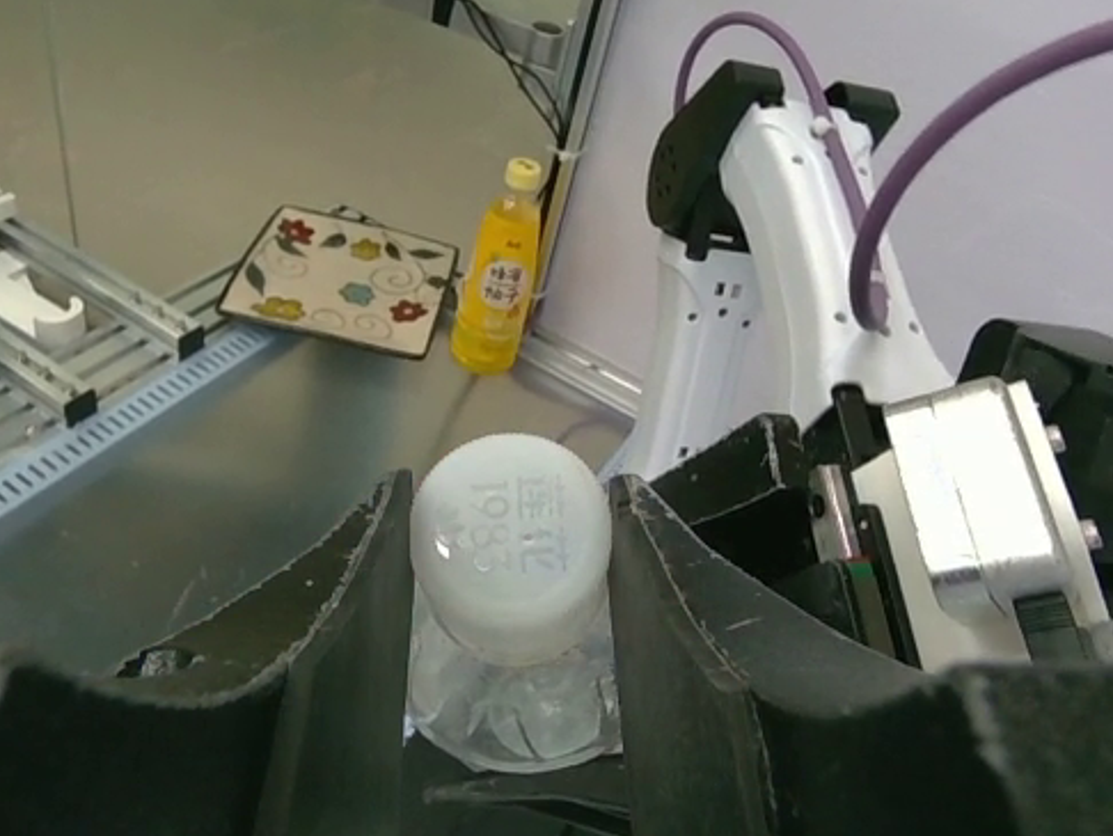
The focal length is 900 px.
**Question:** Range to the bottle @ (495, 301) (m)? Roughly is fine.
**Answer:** 0.83

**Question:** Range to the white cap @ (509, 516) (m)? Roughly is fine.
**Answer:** 0.14

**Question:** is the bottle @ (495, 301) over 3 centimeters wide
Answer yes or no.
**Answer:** yes

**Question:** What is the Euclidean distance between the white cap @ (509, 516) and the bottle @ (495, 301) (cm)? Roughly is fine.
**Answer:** 70

